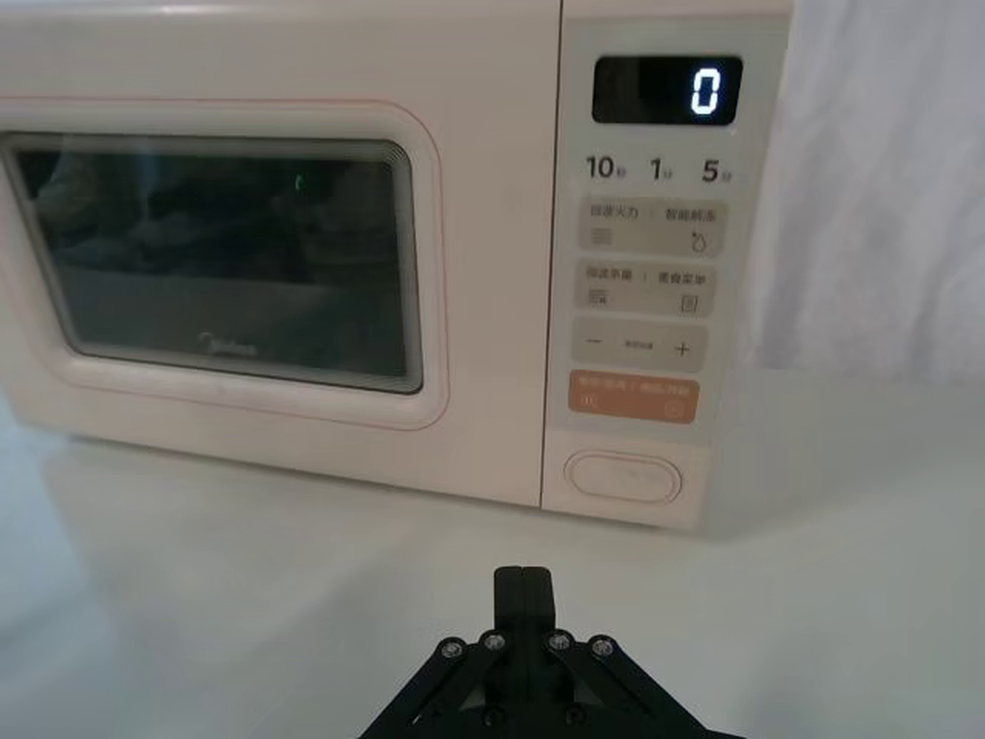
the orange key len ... 5.7 centimetres
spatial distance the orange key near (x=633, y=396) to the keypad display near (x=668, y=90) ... 12.8 centimetres
